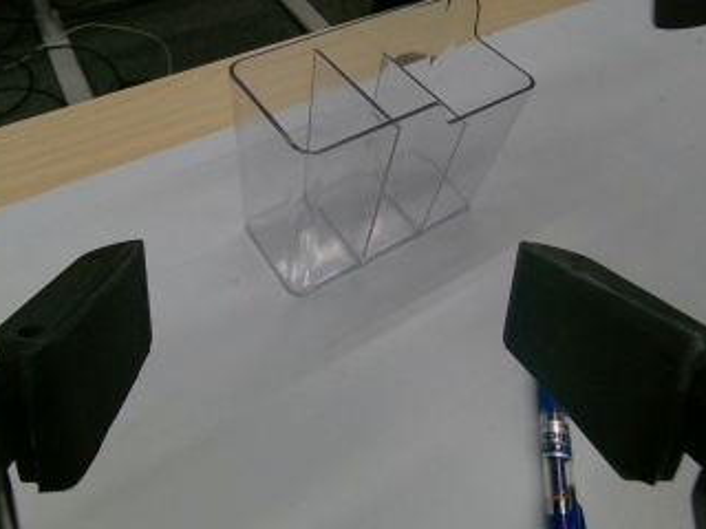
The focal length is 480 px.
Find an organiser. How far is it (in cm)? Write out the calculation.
Pixel: (316, 91)
Edge pixels: (244, 190), (507, 59)
Size in pixels = √((507 − 244)² + (190 − 59)²) = 294 px
True size ≈ 14.1 cm
Distance from the camera = focal length × true size ÷ size in pixels = 480 × 14.1 ÷ 294 = 23.0 cm
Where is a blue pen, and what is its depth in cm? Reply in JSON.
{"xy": [561, 508], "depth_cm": 19.6}
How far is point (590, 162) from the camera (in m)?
0.315
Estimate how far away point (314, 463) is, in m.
0.206
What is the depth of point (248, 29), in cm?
147.6
